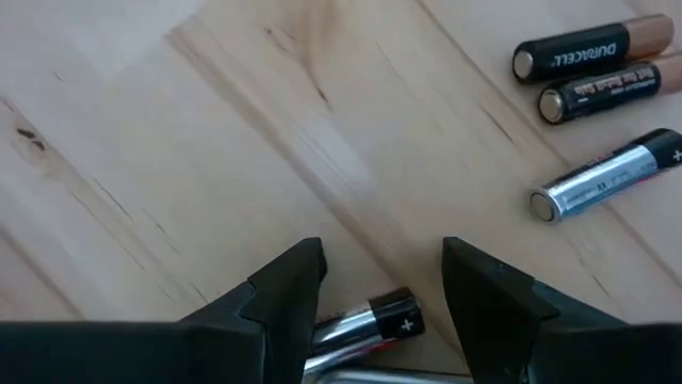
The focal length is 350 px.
L/R offset to the dark cylindrical battery at column 557, row 57 from the tips in centimeters?
5.5 cm to the right, roughly.
From the gripper's perspective, how far above or below its aim is the dark cylindrical battery at column 557, row 57 in centimeters?
Shift 5.8 cm up to line up.
Determine whether the black-and-silver battery at column 652, row 154 is within 5.6 cm of the end-effector fingertips.
Nope.
The dark cylindrical battery at column 557, row 57: how far in front of the fingers, along the direction the hand points in centimeters?
It's 1.9 cm.
